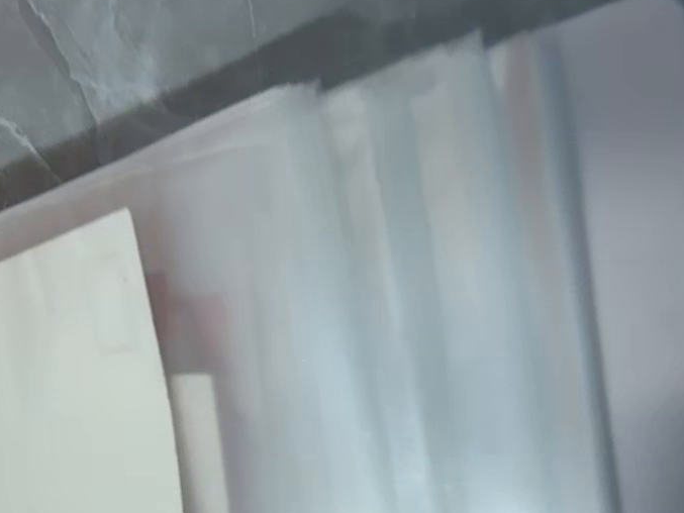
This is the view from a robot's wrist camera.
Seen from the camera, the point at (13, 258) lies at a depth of 18.2 cm.
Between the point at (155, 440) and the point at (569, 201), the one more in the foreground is the point at (569, 201).
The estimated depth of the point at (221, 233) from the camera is 14.3 cm.
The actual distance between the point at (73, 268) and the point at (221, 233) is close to 4.9 cm.
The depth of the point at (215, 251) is 14.4 cm.
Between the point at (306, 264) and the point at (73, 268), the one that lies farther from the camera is the point at (73, 268).
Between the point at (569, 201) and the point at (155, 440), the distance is 9.7 cm.
